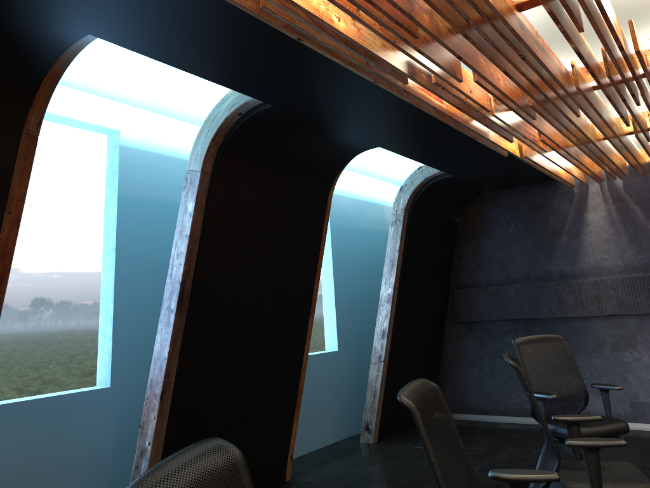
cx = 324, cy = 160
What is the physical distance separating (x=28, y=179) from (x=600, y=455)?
5748 mm

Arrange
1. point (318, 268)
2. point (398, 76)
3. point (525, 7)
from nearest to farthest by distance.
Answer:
point (525, 7)
point (398, 76)
point (318, 268)

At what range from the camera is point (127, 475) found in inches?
180

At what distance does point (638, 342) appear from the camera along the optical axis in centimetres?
662

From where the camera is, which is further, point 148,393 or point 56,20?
point 148,393

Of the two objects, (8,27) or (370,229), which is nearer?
(8,27)

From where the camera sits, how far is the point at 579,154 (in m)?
5.99

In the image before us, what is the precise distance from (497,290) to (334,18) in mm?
5955

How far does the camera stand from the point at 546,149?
5390 millimetres

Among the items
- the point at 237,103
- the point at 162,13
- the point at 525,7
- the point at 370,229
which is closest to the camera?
the point at 162,13

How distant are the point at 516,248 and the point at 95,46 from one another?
234 inches

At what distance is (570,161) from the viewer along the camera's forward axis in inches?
232

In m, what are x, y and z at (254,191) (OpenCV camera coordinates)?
(-0.60, 0.27, 4.75)

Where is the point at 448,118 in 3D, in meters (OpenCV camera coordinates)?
(0.97, -0.33, 4.39)

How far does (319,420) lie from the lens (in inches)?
261

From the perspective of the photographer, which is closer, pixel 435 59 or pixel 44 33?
pixel 44 33

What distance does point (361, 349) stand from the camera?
7656 mm

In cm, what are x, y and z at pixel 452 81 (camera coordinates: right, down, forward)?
(83, -52, 363)

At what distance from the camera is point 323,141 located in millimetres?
4981

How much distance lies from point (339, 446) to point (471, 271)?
2.96m

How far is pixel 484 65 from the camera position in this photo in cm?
356

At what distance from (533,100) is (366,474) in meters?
3.87

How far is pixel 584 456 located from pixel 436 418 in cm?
107
